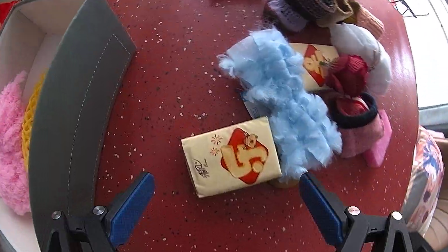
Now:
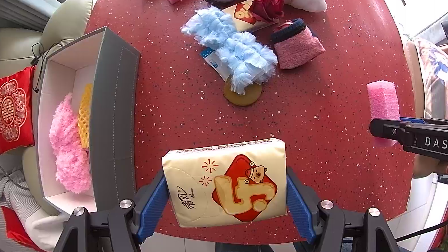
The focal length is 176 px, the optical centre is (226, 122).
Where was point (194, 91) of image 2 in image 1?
hidden
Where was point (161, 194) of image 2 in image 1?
on the gripper
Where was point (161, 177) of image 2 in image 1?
on the gripper
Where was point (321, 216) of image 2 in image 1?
on the gripper
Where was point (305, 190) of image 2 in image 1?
on the gripper
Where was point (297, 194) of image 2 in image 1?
on the gripper
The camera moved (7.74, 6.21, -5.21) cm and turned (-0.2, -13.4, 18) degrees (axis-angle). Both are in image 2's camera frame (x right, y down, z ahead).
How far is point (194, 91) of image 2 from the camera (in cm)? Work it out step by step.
Same point in image 1: hidden, so can't triangulate
Estimated depth ≈ 25.1 cm
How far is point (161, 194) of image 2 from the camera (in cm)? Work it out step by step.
Same point in image 1: it moves with the camera, so can't triangulate
Estimated depth ≈ 9.1 cm
